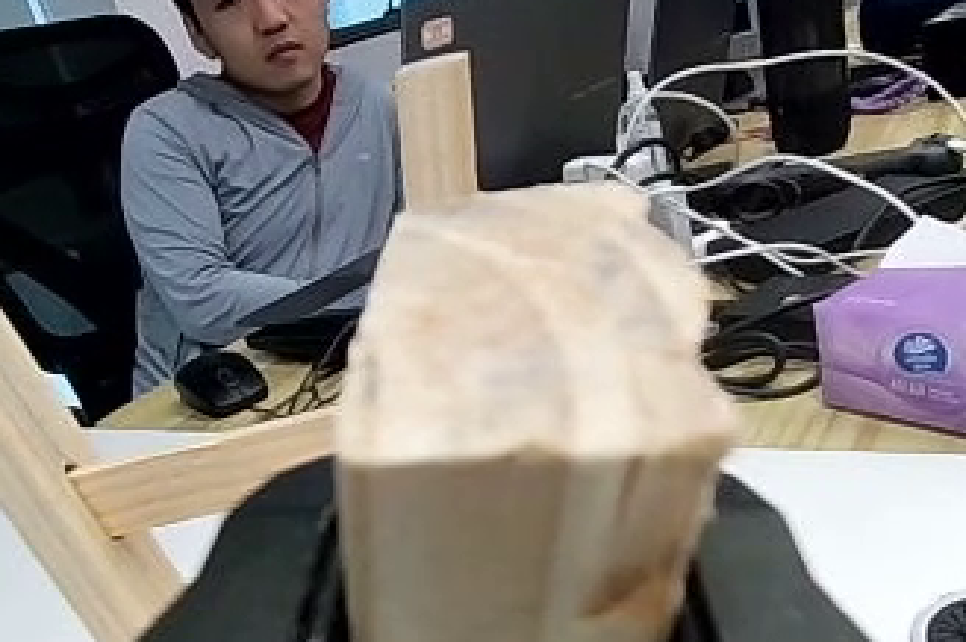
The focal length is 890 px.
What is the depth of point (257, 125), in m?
1.10
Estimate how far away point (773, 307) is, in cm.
54.3
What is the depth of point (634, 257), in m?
0.08
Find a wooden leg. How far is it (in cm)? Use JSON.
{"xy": [537, 428], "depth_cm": 6.0}
